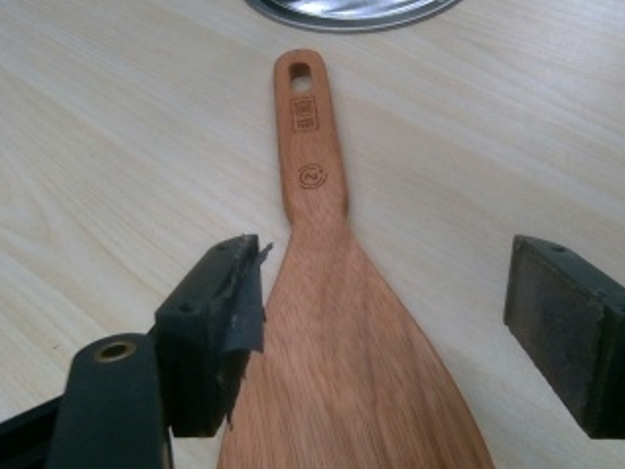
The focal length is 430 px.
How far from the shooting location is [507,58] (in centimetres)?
19.2

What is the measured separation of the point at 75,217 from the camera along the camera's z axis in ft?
0.590

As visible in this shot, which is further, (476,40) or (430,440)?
(476,40)

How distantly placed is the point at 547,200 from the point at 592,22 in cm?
11.1

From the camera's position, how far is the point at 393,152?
0.574 ft

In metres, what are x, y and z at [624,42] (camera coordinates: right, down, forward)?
(0.146, -0.090, 0.188)

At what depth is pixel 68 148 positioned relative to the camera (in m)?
0.201

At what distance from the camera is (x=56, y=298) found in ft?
0.533

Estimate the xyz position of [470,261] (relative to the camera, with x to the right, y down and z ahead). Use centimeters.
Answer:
(5.6, 0.9, 14.7)

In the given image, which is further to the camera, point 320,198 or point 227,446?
point 320,198

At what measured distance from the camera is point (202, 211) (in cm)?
17.3

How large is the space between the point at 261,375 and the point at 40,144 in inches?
6.14

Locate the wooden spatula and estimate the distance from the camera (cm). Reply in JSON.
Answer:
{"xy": [342, 324], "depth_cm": 13.4}

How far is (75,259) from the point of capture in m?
0.170

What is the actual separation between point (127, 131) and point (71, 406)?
170 millimetres

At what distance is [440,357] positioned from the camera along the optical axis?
0.133 metres

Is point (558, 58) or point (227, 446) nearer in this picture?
point (227, 446)
